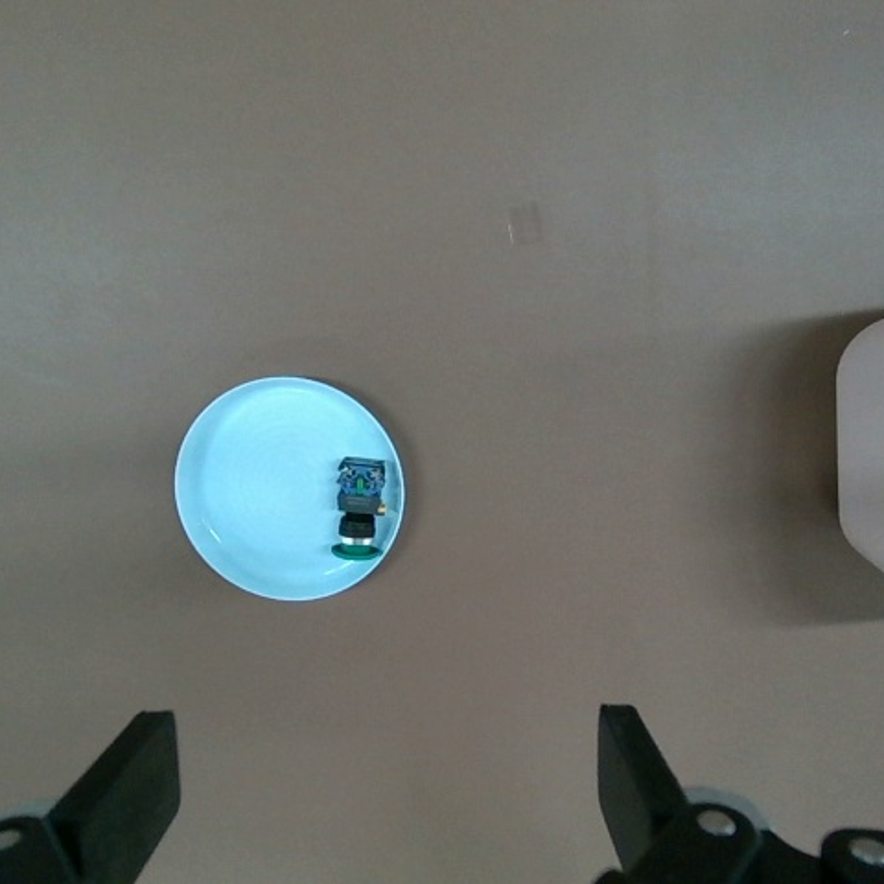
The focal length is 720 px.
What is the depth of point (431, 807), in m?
0.634
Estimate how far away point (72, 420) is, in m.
0.580
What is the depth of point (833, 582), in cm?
58.5
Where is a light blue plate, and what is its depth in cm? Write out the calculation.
Location: (260, 455)
Opposite edges: (175, 488), (402, 488)
Apparent size = 402 - 175 = 227 px
Actual size: about 18.2 cm
Depth = focal length * actual size / apparent size = 720 * 18.2 / 227 = 57.7 cm
